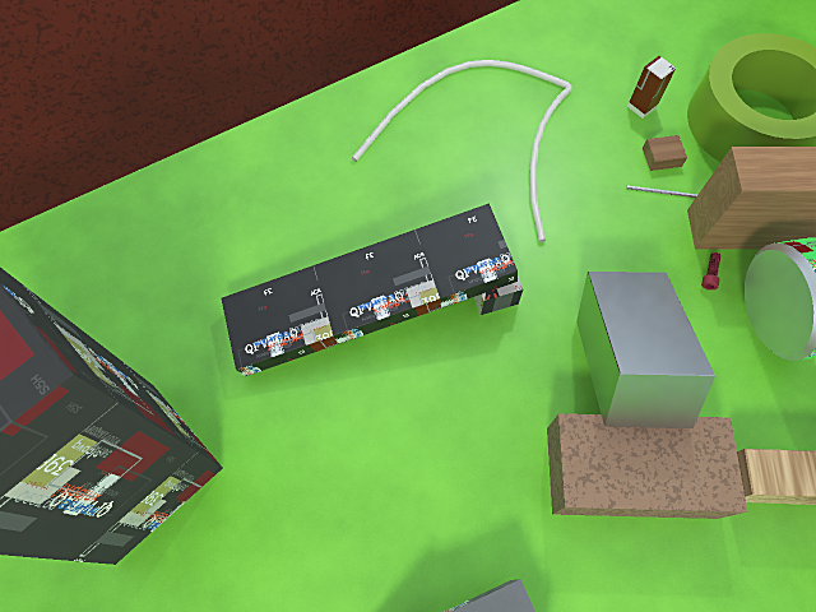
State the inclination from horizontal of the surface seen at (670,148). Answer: 0°
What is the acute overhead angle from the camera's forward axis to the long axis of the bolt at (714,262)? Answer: 22°
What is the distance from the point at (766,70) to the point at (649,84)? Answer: 11.5 centimetres
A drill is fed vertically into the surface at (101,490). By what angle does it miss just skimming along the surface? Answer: 0°
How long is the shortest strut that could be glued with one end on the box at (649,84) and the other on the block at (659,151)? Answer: 3.2 centimetres
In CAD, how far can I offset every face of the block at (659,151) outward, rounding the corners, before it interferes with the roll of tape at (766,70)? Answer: 2.2 centimetres
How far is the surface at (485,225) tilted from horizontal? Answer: 8°
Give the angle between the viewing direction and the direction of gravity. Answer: 24°
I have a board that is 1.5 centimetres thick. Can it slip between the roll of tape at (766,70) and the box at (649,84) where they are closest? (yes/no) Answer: Yes
